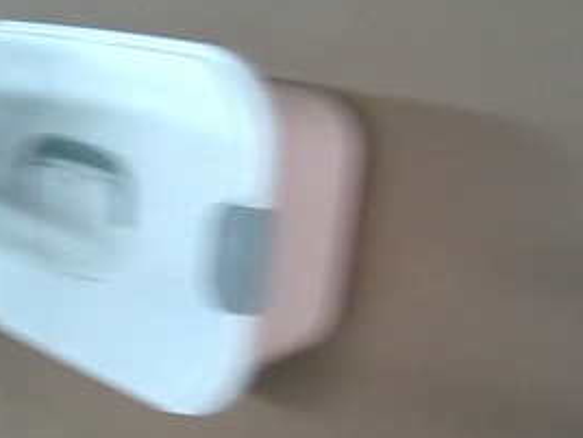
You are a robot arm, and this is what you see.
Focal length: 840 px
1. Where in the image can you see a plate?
I don't see any plate in this image.
